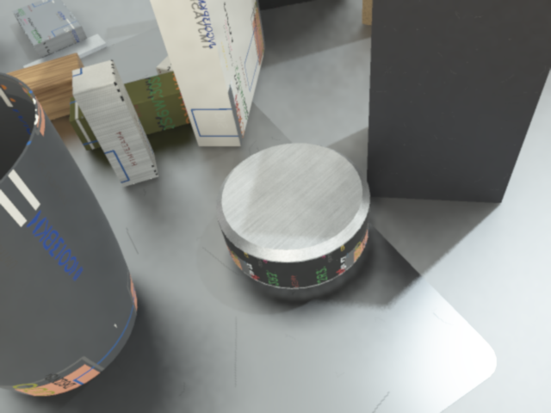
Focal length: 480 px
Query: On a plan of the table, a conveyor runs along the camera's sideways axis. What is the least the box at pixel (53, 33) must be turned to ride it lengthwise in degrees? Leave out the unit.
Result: 57
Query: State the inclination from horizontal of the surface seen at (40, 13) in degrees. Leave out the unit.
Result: 0
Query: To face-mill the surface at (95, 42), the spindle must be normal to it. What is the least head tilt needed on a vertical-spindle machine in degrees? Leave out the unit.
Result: 1
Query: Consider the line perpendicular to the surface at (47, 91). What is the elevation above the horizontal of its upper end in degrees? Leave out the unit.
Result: 1
